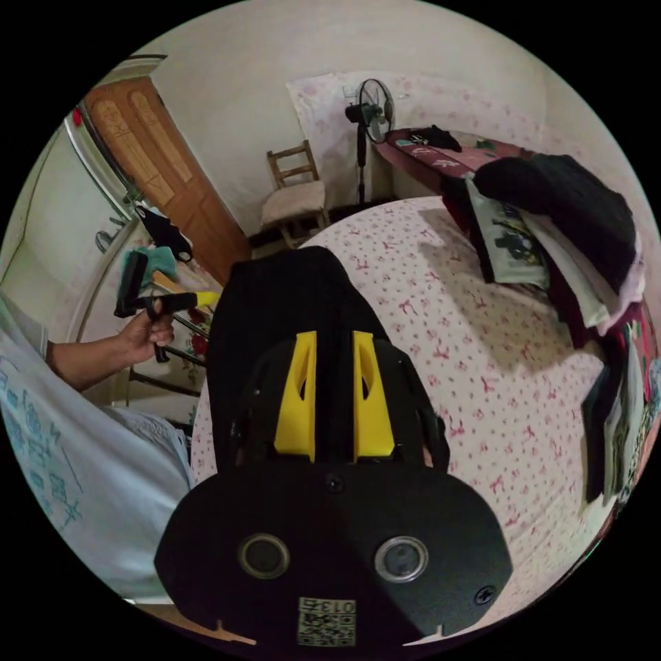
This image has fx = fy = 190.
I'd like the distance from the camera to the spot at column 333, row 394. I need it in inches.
9.9 in
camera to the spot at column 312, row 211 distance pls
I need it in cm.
112.4 cm
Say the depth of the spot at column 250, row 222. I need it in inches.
62.6 in
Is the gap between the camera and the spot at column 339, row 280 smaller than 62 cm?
yes
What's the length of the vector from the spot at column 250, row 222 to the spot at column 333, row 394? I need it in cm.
195.1 cm
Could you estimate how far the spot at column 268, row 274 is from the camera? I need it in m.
0.332 m
